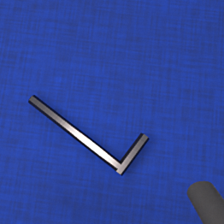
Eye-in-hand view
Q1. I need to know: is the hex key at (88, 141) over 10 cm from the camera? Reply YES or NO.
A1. YES

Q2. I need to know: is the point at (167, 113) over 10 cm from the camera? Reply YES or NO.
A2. YES

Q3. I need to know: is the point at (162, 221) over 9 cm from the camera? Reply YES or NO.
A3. YES

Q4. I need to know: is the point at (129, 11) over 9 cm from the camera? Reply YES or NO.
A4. YES

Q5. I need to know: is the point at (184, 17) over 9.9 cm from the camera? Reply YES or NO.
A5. YES

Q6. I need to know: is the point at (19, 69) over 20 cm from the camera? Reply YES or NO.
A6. NO

